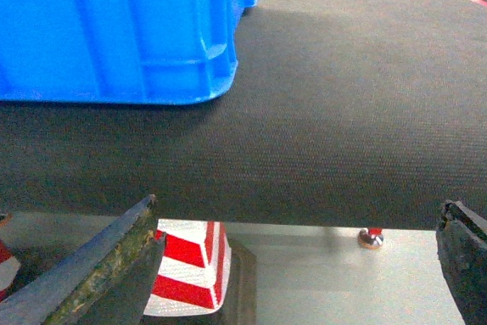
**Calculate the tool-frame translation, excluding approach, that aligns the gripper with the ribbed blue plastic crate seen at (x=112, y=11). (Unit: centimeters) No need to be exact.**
left by 10, then up by 3

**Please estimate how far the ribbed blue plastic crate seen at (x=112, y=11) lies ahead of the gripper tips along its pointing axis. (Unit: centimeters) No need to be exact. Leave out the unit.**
12

